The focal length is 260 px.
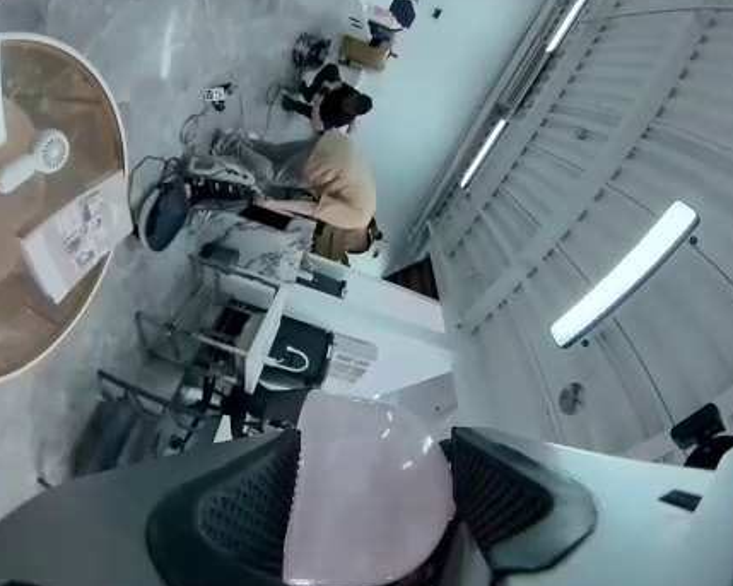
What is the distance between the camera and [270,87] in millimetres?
1879

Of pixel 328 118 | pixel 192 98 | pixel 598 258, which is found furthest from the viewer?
pixel 328 118

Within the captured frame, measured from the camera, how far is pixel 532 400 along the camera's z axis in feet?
6.02

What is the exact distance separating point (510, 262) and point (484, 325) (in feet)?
2.63

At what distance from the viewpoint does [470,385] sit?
7.766ft

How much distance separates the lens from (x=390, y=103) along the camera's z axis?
13.461 ft

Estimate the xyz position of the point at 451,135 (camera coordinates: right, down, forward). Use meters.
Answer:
(1.598, -3.018, 4.366)

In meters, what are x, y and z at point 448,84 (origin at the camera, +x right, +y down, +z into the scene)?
(1.417, -3.737, 3.779)

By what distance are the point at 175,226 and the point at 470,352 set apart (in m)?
2.88

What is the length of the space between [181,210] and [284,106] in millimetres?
1822

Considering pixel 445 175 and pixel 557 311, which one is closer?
pixel 557 311

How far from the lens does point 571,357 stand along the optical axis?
1635 millimetres

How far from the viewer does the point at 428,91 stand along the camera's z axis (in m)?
3.91

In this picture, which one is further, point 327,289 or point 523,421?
point 327,289

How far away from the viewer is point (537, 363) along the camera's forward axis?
6.347 feet

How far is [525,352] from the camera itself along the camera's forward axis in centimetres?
211.5

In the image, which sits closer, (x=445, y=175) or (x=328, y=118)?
(x=328, y=118)

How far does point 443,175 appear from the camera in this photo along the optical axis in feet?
15.56

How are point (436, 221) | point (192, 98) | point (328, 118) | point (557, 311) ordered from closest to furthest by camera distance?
1. point (192, 98)
2. point (557, 311)
3. point (328, 118)
4. point (436, 221)

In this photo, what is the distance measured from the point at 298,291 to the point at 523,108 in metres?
4.36

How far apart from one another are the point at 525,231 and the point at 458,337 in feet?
4.87

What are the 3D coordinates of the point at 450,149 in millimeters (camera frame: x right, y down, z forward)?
(1605, -2817, 4540)

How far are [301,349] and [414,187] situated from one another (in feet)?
13.87
